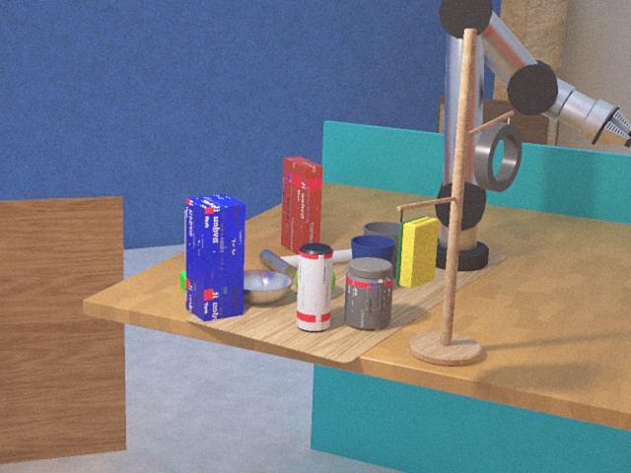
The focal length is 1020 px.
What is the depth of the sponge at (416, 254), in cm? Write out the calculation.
True size ≈ 9.7 cm
Opposite edges: (414, 287), (419, 216)
Size in pixels = √((419 - 414)² + (287 - 216)²) = 71 px
Depth = focal length · true size / size in pixels = 1020 · 9.7 / 71 = 139.4 cm
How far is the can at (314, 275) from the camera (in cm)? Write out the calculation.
True size ≈ 14.0 cm
Opposite edges: (312, 332), (316, 244)
Size in pixels = √((316 - 312)² + (332 - 244)²) = 88 px
Depth = focal length · true size / size in pixels = 1020 · 14.0 / 88 = 162.3 cm
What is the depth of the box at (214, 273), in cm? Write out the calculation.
True size ≈ 19.9 cm
Opposite edges: (214, 319), (216, 195)
Size in pixels = √((216 - 214)² + (319 - 195)²) = 124 px
Depth = focal length · true size / size in pixels = 1020 · 19.9 / 124 = 163.7 cm
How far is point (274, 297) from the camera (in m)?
1.691
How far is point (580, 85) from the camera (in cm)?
473.8
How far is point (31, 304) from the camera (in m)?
2.588
